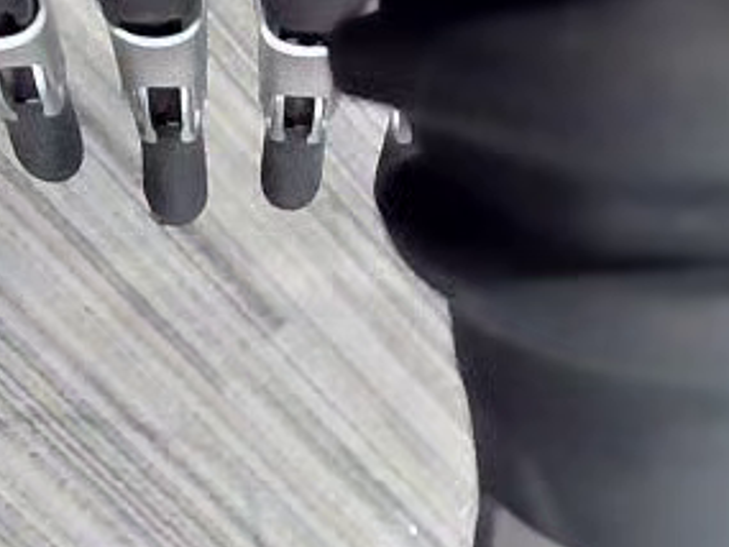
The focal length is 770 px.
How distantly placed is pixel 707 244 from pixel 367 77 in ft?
0.086

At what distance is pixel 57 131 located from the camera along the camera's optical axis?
0.503 feet

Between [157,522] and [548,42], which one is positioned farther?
[157,522]

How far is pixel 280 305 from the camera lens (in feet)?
1.973

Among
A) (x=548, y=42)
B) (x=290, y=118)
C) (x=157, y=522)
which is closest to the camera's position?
(x=548, y=42)

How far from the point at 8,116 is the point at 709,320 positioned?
138 millimetres

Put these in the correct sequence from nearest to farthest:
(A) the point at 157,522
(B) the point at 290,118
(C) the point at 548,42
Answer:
(C) the point at 548,42 < (B) the point at 290,118 < (A) the point at 157,522

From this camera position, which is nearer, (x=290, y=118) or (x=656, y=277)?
(x=656, y=277)

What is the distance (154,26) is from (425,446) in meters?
0.552

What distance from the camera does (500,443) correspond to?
0.224 feet

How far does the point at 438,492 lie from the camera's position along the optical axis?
649 millimetres

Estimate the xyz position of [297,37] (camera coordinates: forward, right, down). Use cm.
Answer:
(13.8, -1.2, -4.2)

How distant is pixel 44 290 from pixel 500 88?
541 millimetres

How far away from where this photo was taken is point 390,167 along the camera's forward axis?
0.232 feet

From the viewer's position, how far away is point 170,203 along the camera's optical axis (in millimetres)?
187

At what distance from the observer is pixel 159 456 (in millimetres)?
561

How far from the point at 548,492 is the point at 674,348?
18 mm

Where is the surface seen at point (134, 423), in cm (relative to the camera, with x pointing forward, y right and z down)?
(55.4, -17.3, 11.3)

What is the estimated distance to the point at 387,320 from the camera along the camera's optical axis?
2.089 feet

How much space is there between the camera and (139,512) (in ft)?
1.820

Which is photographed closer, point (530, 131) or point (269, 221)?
point (530, 131)

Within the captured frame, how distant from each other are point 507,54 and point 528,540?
4.4 cm

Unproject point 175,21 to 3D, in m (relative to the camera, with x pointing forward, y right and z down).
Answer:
(0.137, -0.034, -0.045)
